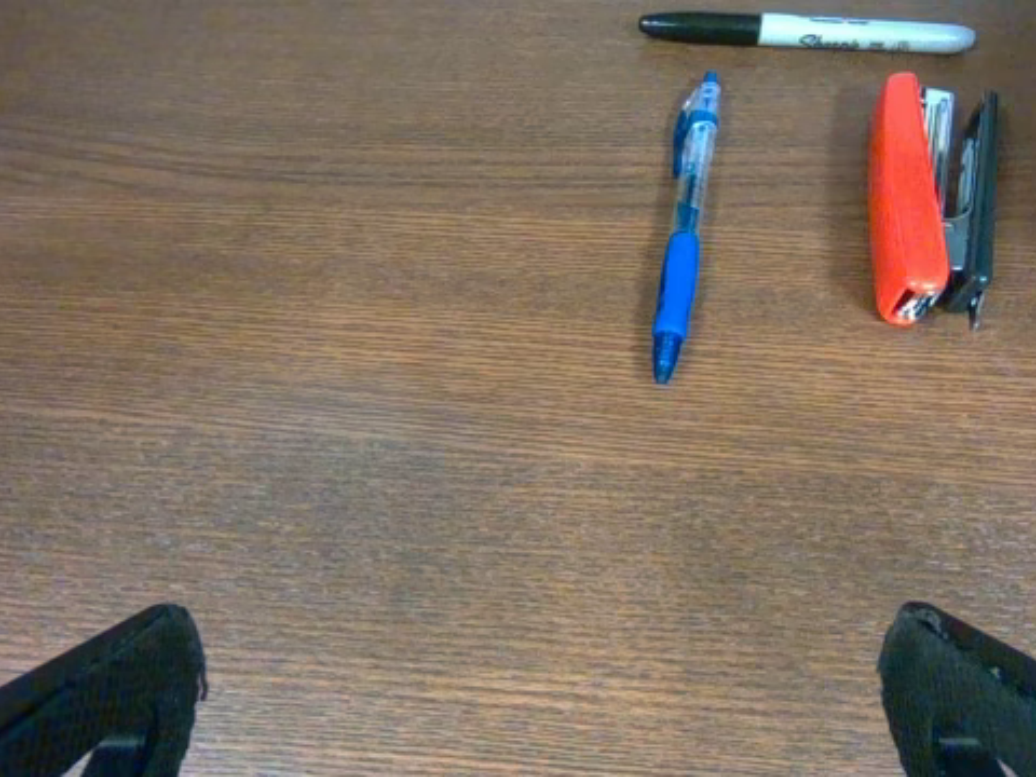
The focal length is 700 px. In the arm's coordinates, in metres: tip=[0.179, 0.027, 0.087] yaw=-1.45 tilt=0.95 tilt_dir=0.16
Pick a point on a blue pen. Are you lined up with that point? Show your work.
Blue pen: pixel (693, 132)
Where the gripper would land if it went straight down: (567, 701)
Offset right in the picture ≈ 0.050 m
Offset up in the picture ≈ 0.198 m
Picture right, in the arm's axes = (cos(yaw), sin(yaw)) = (cos(-1.45), sin(-1.45)) = (0.121, -0.993)
Picture up, in the arm's axes = (-sin(yaw), cos(yaw)) = (0.993, 0.121)
Move = offset right * picture right + offset up * picture up = 0.050 * (0.121, -0.993) + 0.198 * (0.993, 0.121) = (0.203, -0.026) m
Goal = tip + move = (0.179, 0.027) + (0.203, -0.026) = (0.382, 0.001) m
Distance to move = sqrt(0.203^2 + (-0.026)^2) = 0.205 m
Lined up (within 0.02 m)? 0.205 >= 0.02, so no
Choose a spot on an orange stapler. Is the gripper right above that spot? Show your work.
Orange stapler: pixel (933, 244)
Where the gripper would land if it went straight down: (567, 701)
Offset right in the picture ≈ 0.118 m
Offset up in the picture ≈ 0.131 m
Picture right, in the arm's axes = (cos(yaw), sin(yaw)) = (cos(-1.45), sin(-1.45)) = (0.121, -0.993)
Picture up, in the arm's axes = (-sin(yaw), cos(yaw)) = (0.993, 0.121)
Move = offset right * picture right + offset up * picture up = 0.118 * (0.121, -0.993) + 0.131 * (0.993, 0.121) = (0.144, -0.101) m
Goal = tip + move = (0.179, 0.027) + (0.144, -0.101) = (0.323, -0.074) m
Distance to move = sqrt(0.144^2 + (-0.101)^2) = 0.176 m
Lined up (within 0.02 m)? 0.176 >= 0.02, so no
